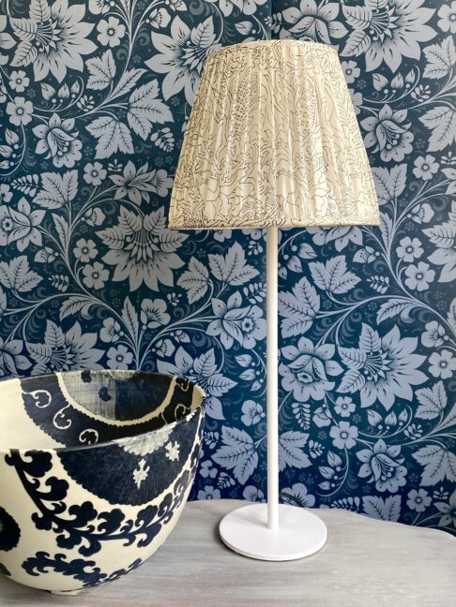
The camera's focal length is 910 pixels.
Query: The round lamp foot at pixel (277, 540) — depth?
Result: Approximately 99.0 centimetres.
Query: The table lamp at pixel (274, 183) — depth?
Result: Approximately 86.8 centimetres.
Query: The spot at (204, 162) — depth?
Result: Approximately 89.9 centimetres.
